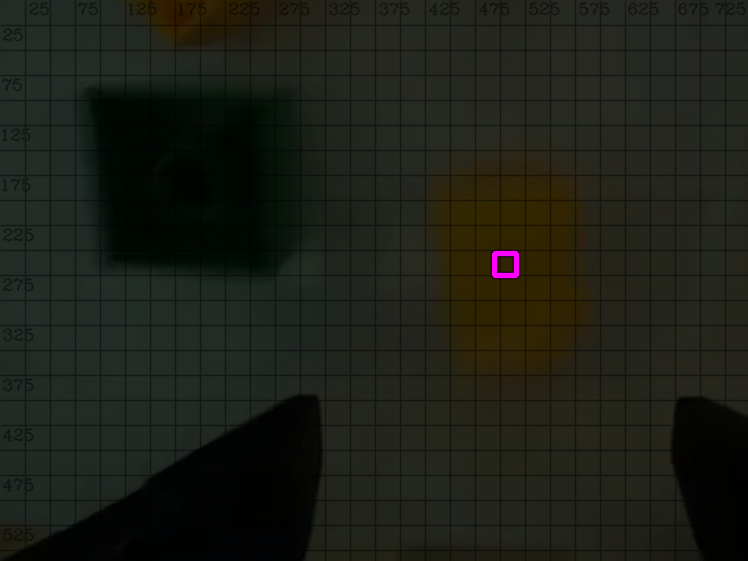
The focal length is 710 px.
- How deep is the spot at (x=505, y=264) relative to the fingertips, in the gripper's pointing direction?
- 1.8 cm.
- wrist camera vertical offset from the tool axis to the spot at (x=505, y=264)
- 2.0 cm up.
